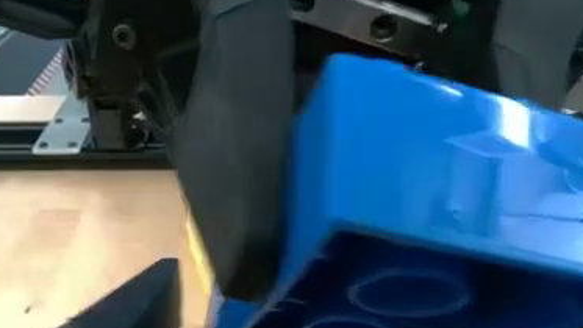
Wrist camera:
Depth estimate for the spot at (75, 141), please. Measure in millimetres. About 516 millimetres.
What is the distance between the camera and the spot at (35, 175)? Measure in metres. About 0.492 metres.
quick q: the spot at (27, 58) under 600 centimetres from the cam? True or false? True.
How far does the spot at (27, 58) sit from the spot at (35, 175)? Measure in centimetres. About 273.9 centimetres.
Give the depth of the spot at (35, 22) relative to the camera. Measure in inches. About 5.1 inches.
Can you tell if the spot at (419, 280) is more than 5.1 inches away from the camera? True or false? False.
